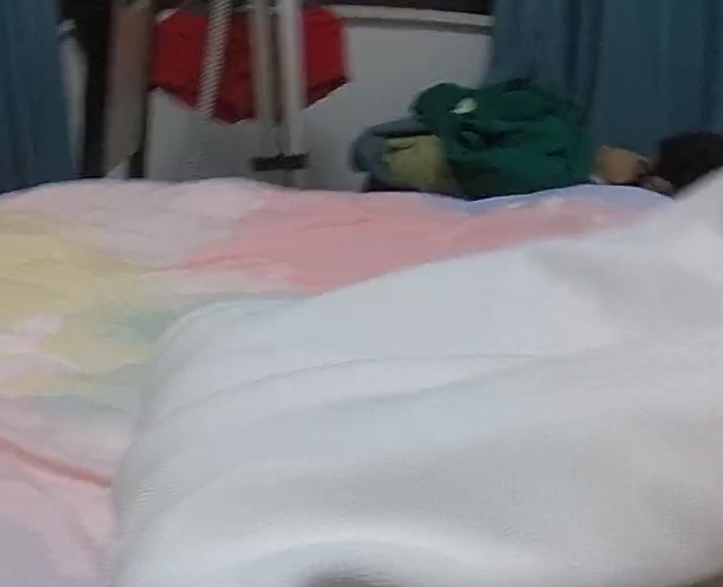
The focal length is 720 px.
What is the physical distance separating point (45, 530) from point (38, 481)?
33mm

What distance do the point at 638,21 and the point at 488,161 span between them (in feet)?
2.450

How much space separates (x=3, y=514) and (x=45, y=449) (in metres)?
0.046

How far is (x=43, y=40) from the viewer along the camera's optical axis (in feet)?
6.049

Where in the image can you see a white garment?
(489,443)

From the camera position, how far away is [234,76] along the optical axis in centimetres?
152.4

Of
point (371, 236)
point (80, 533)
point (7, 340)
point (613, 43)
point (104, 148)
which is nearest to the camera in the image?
point (80, 533)

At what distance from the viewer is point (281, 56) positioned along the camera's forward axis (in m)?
1.350

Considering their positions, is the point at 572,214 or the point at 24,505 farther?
the point at 572,214

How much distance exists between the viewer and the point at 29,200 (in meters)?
0.656

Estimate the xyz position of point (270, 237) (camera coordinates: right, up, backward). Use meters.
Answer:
(-0.071, 0.045, -0.577)

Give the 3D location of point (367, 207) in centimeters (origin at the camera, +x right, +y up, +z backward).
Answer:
(0.7, 8.0, -67.0)

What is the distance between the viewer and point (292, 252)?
0.554 meters

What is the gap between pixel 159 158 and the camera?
175.5cm

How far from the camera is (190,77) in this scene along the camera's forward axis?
5.101ft

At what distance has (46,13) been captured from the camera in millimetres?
1822

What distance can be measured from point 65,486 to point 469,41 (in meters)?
1.885

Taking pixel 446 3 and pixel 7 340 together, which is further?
pixel 446 3
